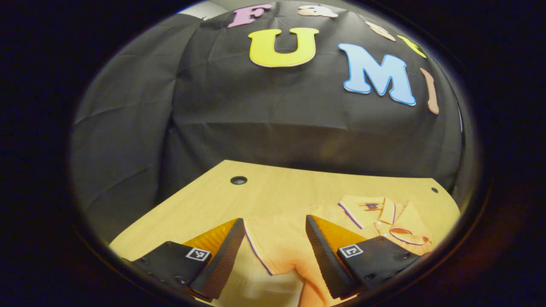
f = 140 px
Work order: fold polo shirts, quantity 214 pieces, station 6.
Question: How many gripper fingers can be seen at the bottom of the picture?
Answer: Two gripper fingers

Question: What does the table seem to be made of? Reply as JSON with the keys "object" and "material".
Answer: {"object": "table", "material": "wood or wood-look laminate"}

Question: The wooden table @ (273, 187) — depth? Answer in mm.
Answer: 394

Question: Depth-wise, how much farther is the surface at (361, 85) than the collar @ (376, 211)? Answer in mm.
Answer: 130

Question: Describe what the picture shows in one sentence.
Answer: A fisheye view from a gripper shows a light orange shirt lying on a pale wooden table, with a dark cloth behind it decorated with colourful letters.

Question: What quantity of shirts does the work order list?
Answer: 214 pieces

